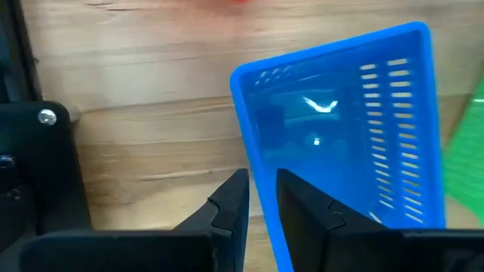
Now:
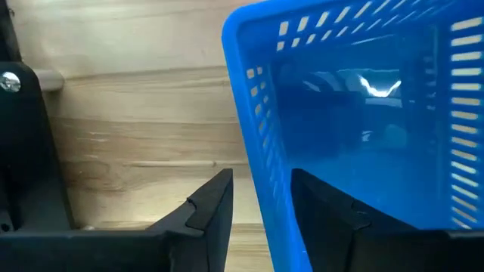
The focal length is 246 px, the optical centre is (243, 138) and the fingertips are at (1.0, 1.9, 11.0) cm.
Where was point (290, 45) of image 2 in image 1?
[263, 83]
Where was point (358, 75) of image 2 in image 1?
[305, 98]
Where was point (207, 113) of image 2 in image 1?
[201, 133]
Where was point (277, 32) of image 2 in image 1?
[259, 75]
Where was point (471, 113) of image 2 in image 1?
[379, 121]
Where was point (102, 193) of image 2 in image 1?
[112, 207]
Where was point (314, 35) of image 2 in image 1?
[278, 76]
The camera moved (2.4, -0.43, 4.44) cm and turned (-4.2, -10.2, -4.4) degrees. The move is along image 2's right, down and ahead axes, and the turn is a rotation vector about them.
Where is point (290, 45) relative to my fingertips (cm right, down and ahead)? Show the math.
In image 1: (263, 83)
Lens distortion: small
Without the rotation = (263, 83) rotated by (4.2, 10.2, 4.4) degrees = (314, 65)
Shift in x = 314 - 290 = 24 px
Pixels from centre = 314 - 243 = 71 px
Depth = (focal length * move right - pixels from centre * move ahead) / shift = (246 * 2.4 - 71 * 4.44) / 24 = (590.4 - 315.24) / 24 = 275.16 / 24 = 11.5 cm
Right of the camera = (x - centre x) * depth / focal length = (290 - 243) * 11.5 / 246 = 2.2 cm
Down from the camera = (y - centre y) * depth / focal length = (45 - 138) * 11.5 / 246 = -4.3 cm
From the fingertips = (right, down, depth) - fingertips = (2.2, -4.3, 11.5) - (1.0, 1.9, 11.0) = (1.2, -6.2, 0.5) cm
Is that point where the fingertips would close? no
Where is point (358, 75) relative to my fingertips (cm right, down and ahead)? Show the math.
In image 1: (305, 98)
Lens distortion: small
Without the rotation = (305, 98) rotated by (4.2, 10.2, 4.4) degrees = (360, 83)
Shift in y = 83 - 75 = 8 px, too small to triangulate
Depth by eye ≈ 13.0 cm
Right of the camera = (x - centre x) * depth / focal length = (358 - 243) * 13.0 / 246 = 6.1 cm
Down from the camera = (y - centre y) * depth / focal length = (75 - 138) * 13.0 / 246 = -3.3 cm
From the fingertips = (right, down, depth) - fingertips = (6.1, -3.3, 13.0) - (1.0, 1.9, 11.0) = (5.1, -5.2, 2.0) cm
Is that point where the fingertips would close? no
